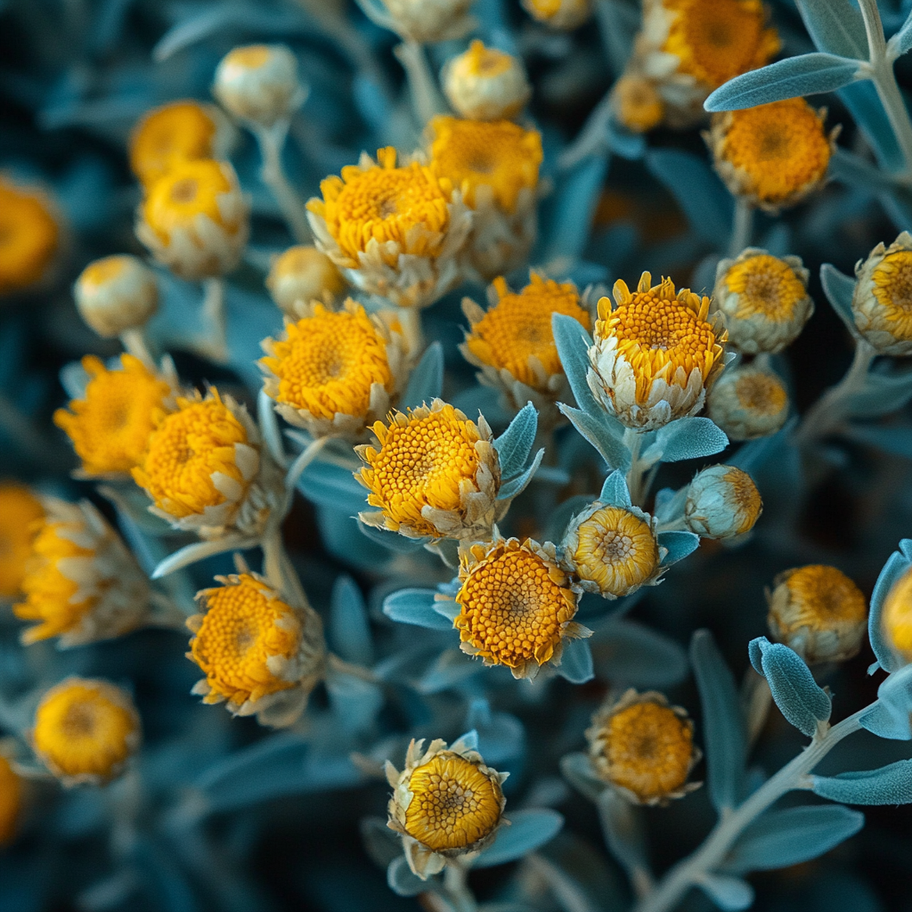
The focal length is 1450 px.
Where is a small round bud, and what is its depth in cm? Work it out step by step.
Pixel: (818, 613)
Opposite edges: (775, 578), (860, 647)
Span in the image = √((860 - 775)² + (647 - 578)²) = 109 px
Physical span ≈ 1.0 cm
Distance from the camera = focal length × physical span / span in the image = 1450 × 1.0 / 109 = 13.3 cm
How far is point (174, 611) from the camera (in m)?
0.16
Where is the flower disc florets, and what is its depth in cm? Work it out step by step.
Pixel: (391, 228)
Opposite edges: (324, 181), (457, 275)
Span in the image = √((457 - 324)² + (275 - 181)²) = 163 px
Physical span ≈ 1.6 cm
Distance from the camera = focal length × physical span / span in the image = 1450 × 1.6 / 163 = 14.2 cm
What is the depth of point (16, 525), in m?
0.18
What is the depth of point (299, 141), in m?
0.18
